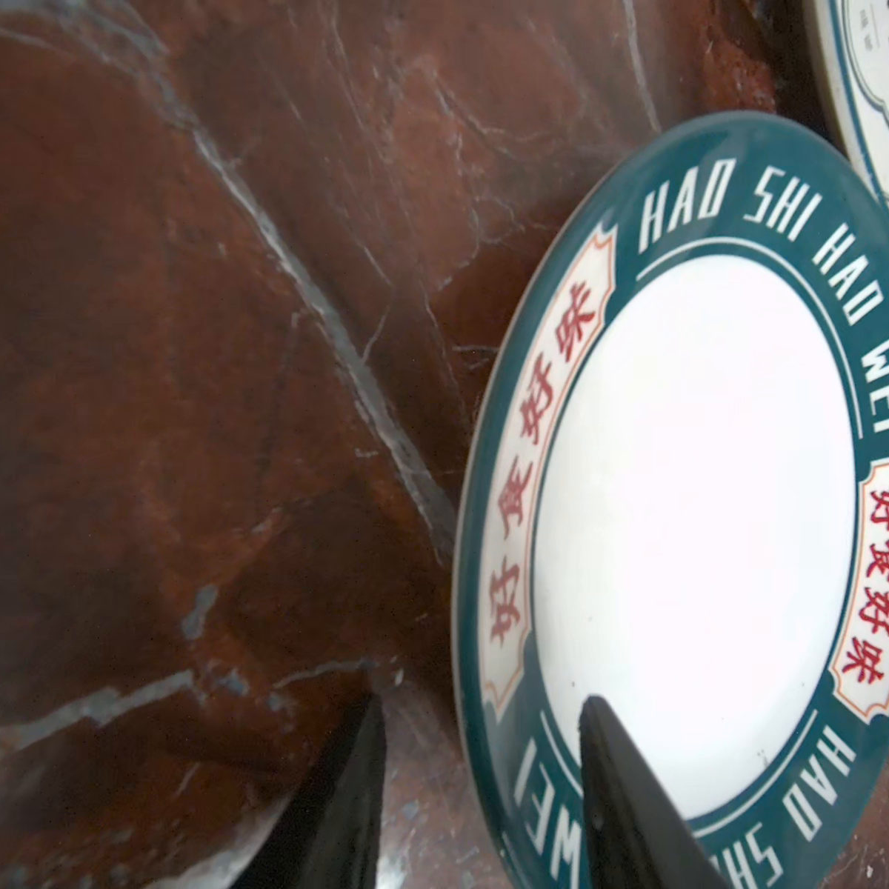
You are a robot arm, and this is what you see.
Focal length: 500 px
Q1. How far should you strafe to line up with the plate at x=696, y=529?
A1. 0.058 m to the right

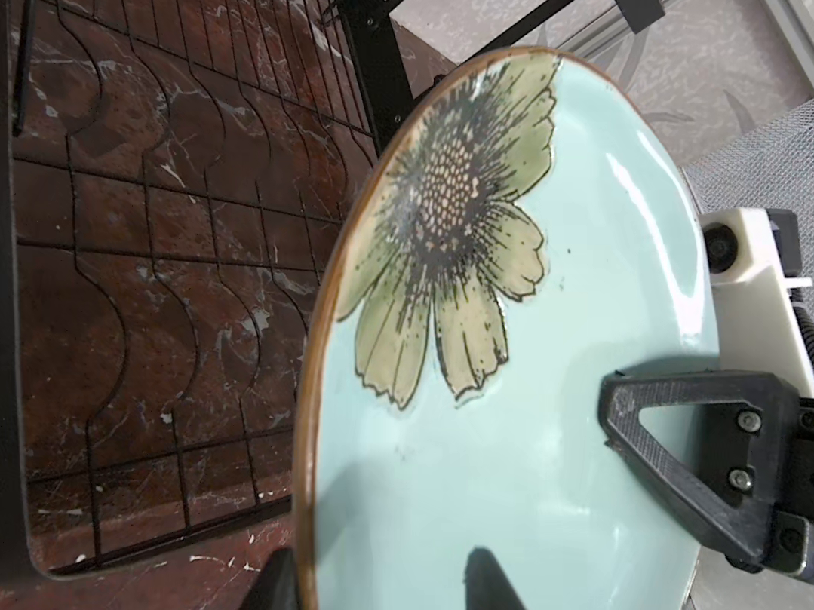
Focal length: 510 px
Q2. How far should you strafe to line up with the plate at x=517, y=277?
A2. 0.039 m to the right

